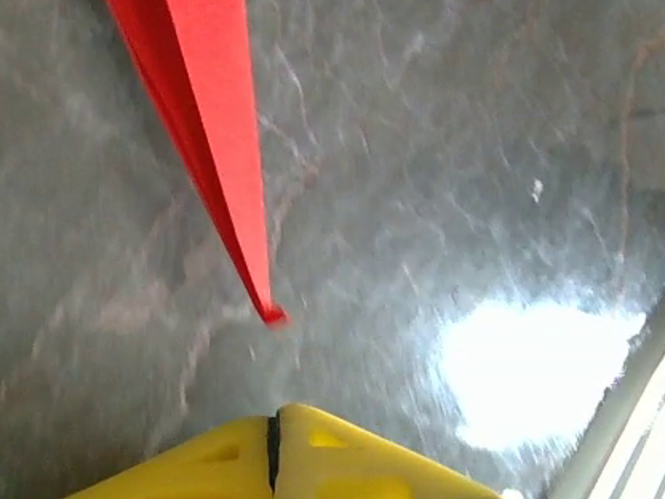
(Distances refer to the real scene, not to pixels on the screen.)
The distance from the point at (48,99) to the point at (192,283) is 32 millimeters.
Given the point at (342,104) and the point at (48,99), the farther one from the lens is the point at (342,104).
The estimated depth of the point at (528,103) from the camera is 153 millimeters.
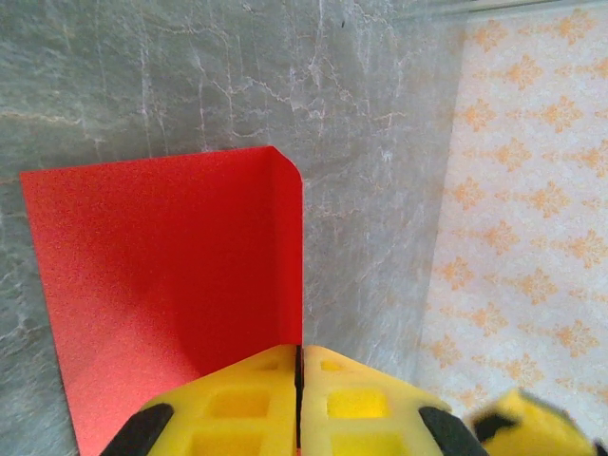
The distance from the point at (262,281) to the paper at pixel (171,285) is 47 millimeters.
Given the paper at pixel (171,285) and the point at (272,127), the farther one from the lens is the point at (272,127).
The estimated depth of the point at (262,281) from the camera is 153 millimeters.
